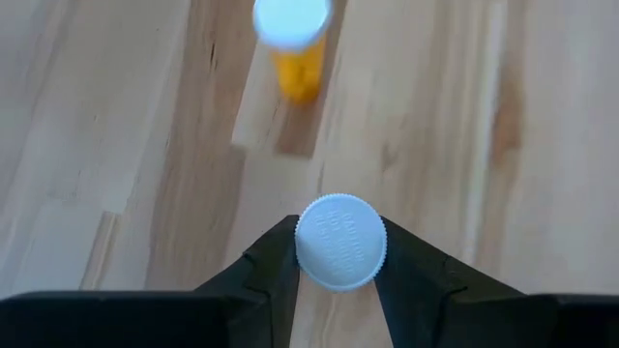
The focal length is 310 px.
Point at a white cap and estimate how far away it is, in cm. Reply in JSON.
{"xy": [340, 235], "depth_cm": 8.9}
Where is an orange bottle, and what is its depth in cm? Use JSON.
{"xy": [291, 20], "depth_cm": 10.8}
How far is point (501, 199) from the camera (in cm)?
15.9
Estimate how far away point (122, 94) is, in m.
0.17
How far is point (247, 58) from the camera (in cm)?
17.2
